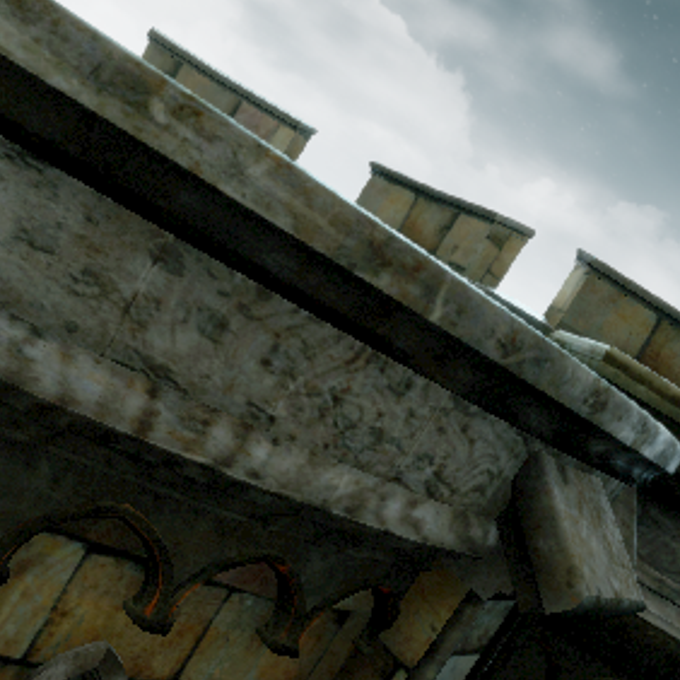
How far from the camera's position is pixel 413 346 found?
225 cm

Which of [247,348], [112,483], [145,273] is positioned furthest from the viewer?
[112,483]

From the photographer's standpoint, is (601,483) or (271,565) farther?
(601,483)

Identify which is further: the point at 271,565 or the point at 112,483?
the point at 271,565

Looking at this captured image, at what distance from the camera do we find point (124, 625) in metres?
2.51

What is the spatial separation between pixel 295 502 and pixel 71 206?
1084 mm

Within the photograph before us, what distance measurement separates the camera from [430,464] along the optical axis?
8.53 ft

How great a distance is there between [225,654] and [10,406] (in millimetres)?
1351

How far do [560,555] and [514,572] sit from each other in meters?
0.22

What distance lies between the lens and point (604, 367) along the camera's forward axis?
13.5 feet

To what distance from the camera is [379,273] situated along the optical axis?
6.62 feet

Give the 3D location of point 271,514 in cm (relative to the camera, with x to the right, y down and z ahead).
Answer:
(-23, 58, 254)

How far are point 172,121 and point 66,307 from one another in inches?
21.1

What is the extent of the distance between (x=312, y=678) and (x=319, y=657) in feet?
0.38

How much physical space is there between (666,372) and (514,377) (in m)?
6.49

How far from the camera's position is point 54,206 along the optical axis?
1.81 metres

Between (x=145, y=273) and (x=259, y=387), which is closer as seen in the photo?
(x=145, y=273)

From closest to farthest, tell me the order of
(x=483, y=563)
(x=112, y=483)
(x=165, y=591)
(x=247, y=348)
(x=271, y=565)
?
1. (x=247, y=348)
2. (x=112, y=483)
3. (x=165, y=591)
4. (x=271, y=565)
5. (x=483, y=563)

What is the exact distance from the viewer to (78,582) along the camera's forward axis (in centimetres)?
239

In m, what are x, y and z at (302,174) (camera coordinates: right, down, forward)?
(-0.09, -0.39, 1.86)

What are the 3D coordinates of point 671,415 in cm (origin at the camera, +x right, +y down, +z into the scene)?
(176, 41, 417)

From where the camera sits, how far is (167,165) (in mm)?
1745

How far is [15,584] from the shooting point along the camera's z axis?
2.31 meters
